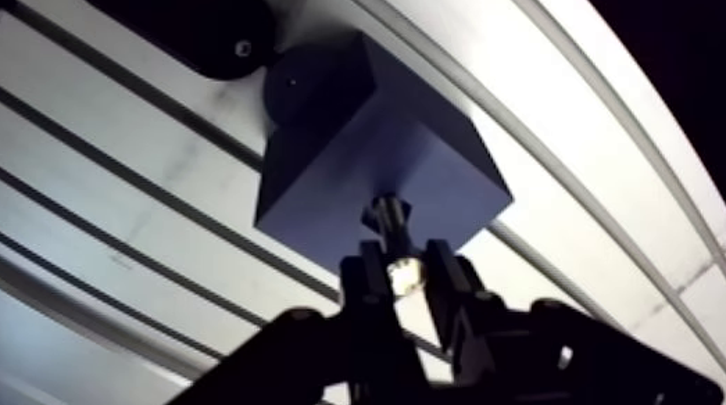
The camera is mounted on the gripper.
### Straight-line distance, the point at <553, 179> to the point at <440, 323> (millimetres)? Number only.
168

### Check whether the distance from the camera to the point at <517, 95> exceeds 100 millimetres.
yes

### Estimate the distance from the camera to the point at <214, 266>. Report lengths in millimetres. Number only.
309

